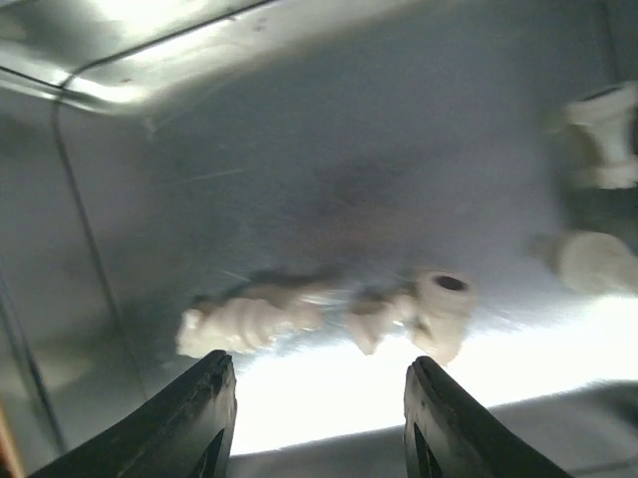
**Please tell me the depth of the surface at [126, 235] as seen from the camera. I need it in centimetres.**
Around 14 centimetres.

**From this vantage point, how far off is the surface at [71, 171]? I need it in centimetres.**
14 centimetres from the camera.

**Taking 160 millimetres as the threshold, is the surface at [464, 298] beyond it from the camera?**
no

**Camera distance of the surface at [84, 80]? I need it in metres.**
The depth is 0.13 metres.

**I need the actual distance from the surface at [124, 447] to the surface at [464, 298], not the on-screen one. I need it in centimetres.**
They're about 10 centimetres apart.

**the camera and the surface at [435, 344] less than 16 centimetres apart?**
yes

